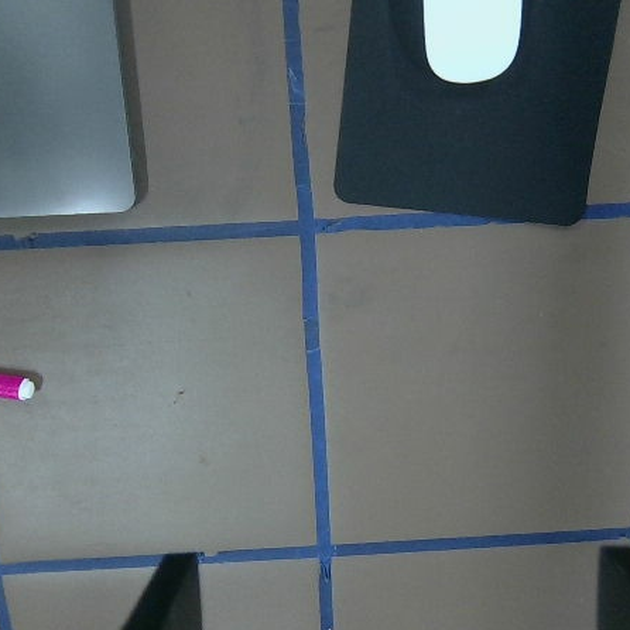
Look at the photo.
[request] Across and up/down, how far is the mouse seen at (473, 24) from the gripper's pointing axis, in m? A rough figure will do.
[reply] 0.07 m right; 0.22 m up
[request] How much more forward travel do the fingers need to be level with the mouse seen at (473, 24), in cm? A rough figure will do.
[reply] 26 cm
